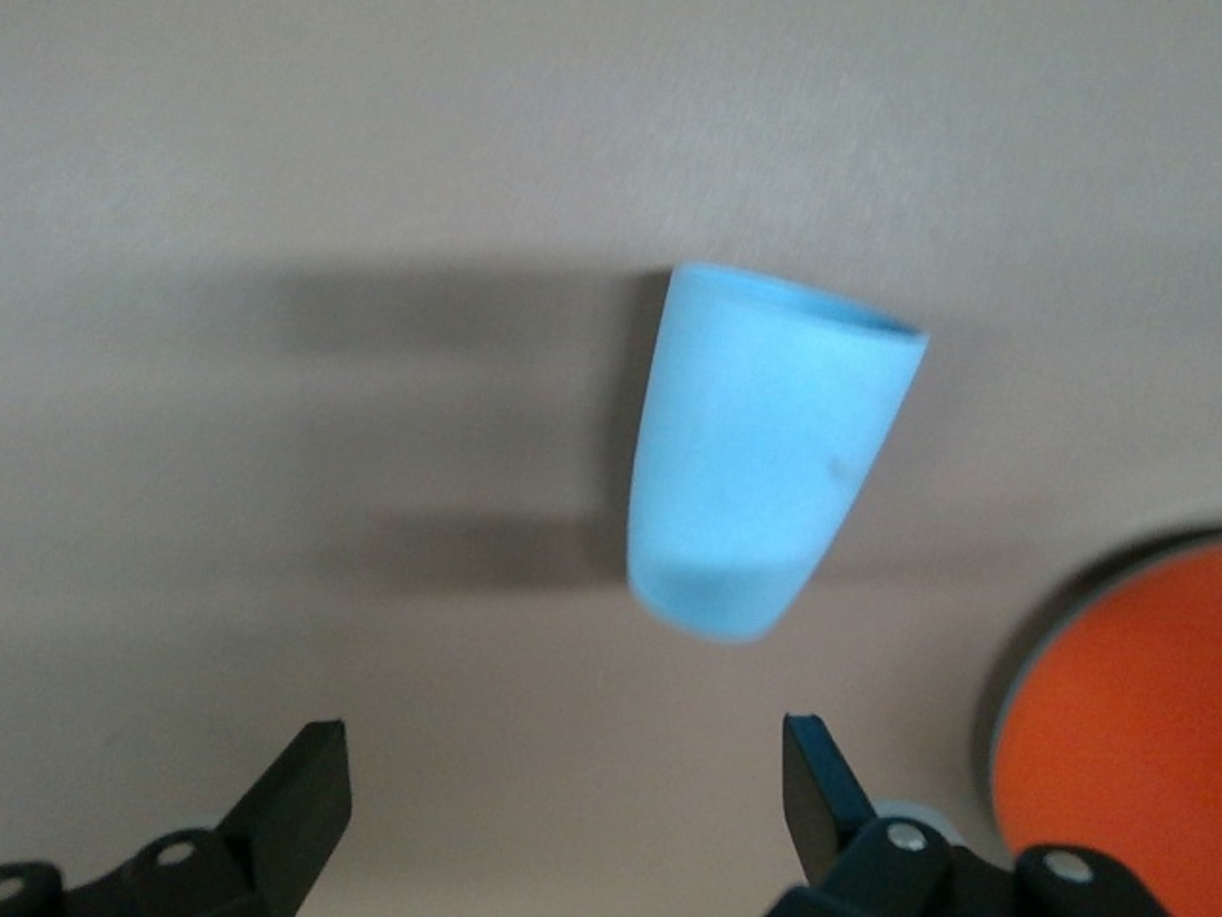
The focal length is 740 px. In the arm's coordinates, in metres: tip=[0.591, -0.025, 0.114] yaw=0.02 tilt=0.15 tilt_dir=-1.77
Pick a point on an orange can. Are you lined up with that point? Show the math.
Orange can: at (1127, 734)
Where the gripper would land: (592, 548)
Offset right in the picture ≈ 0.166 m
Offset up in the picture ≈ -0.040 m
Picture right, in the arm's axes = (cos(yaw), sin(yaw)) = (cos(0.02), sin(0.02)) = (1.000, 0.020)
Picture up, in the arm's axes = (-sin(yaw), cos(yaw)) = (-0.020, 1.000)
Move = offset right × picture right + offset up × picture up = 0.166 × (1.000, 0.020) + (-0.040) × (-0.020, 1.000) = (0.167, -0.037) m
Target = tip + move = (0.591, -0.025) + (0.167, -0.037) = (0.758, -0.062) m
Length of the move = √(0.167² + (-0.037)²) = 0.171 m
Lined up (within 0.02 m)? 0.171 ≥ 0.02, so no
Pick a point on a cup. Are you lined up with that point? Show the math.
Cup: at (764, 469)
Where the gripper would land: (592, 548)
Offset right in the picture ≈ 0.052 m
Offset up in the picture ≈ 0.044 m
Picture right, in the arm's axes = (cos(yaw), sin(yaw)) = (cos(0.02), sin(0.02)) = (1.000, 0.020)
Picture up, in the arm's axes = (-sin(yaw), cos(yaw)) = (-0.020, 1.000)
Move = offset right × picture right + offset up × picture up = 0.052 × (1.000, 0.020) + 0.044 × (-0.020, 1.000) = (0.051, 0.045) m
Target = tip + move = (0.591, -0.025) + (0.051, 0.045) = (0.642, 0.020) m
Length of the move = √(0.051² + 0.045²) = 0.068 m
Lined up (within 0.02 m)? 0.068 ≥ 0.02, so no
